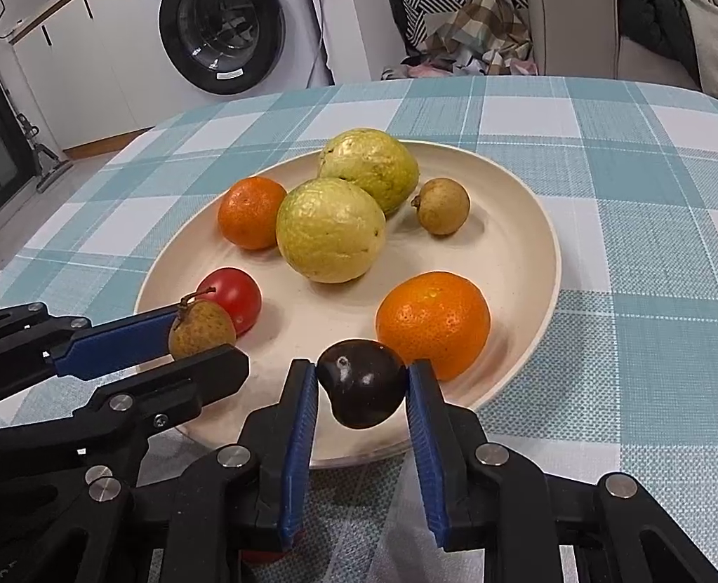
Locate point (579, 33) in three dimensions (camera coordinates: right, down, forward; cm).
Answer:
(52.2, -60.1, 78.1)

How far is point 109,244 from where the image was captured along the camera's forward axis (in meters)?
0.310

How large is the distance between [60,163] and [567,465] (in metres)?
2.815

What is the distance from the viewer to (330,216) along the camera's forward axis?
18.7cm

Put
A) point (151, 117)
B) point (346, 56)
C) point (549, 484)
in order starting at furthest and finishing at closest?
point (151, 117) → point (346, 56) → point (549, 484)

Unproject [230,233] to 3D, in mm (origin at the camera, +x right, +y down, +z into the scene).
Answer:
(-73, -32, 234)

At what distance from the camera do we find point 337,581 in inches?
4.79

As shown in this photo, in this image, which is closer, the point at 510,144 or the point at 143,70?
the point at 510,144

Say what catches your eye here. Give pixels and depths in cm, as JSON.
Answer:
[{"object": "teal-and-white checked cloth", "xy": [684, 290], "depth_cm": 16.5}, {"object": "white front-loading washing machine", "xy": [228, 17], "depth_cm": 130.1}]

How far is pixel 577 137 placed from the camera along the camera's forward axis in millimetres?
272

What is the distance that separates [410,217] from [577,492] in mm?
187

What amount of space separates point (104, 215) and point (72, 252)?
51 millimetres

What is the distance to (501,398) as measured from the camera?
0.516 ft

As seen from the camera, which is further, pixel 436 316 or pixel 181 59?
pixel 181 59

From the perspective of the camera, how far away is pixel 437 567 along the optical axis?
119 mm

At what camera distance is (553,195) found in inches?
9.18

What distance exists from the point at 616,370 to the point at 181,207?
0.315m

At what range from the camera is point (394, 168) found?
21.7cm
